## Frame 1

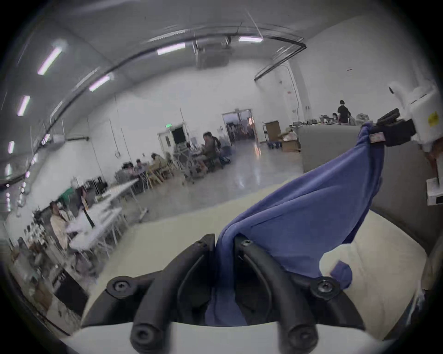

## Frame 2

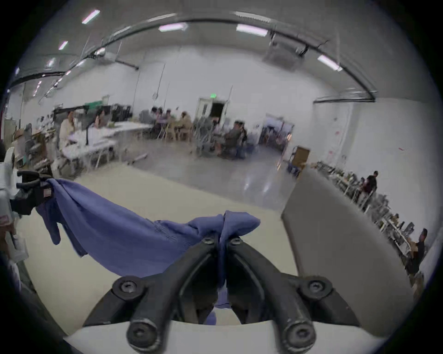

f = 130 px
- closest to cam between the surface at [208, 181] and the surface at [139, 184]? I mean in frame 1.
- the surface at [208, 181]
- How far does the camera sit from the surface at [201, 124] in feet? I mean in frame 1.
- 20.4 feet
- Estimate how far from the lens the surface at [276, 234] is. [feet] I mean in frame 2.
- 2.9 feet
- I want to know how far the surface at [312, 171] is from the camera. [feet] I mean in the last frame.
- 2.7 feet
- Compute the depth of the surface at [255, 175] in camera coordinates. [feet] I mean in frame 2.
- 11.7 feet
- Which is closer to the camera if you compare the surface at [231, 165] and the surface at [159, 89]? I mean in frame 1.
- the surface at [231, 165]
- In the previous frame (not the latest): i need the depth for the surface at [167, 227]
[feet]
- 3.4 feet
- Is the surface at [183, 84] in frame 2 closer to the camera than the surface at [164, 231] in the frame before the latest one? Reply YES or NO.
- NO
